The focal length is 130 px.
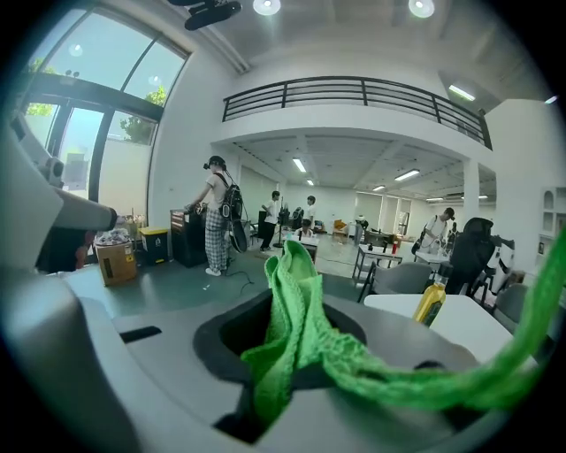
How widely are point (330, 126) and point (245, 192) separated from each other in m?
3.30

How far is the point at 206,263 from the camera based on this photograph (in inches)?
79.32

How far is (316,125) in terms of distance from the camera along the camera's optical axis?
5.861 ft

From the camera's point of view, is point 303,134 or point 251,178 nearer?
point 303,134

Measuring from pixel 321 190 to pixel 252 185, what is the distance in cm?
284.8

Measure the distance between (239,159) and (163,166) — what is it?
2158 millimetres

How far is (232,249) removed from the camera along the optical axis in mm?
2286

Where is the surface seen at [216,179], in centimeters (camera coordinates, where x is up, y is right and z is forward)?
(55.1, -77.9, 147.1)

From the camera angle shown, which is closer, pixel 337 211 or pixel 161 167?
pixel 161 167

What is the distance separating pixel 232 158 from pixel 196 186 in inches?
52.24

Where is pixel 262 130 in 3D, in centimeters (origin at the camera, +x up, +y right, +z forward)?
(169.2, -33.7, 209.4)

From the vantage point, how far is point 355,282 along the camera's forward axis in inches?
70.77

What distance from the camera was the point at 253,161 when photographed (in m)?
4.13

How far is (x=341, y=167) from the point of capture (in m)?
4.05

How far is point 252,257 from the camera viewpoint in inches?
98.23

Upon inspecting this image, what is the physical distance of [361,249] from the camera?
6.536ft
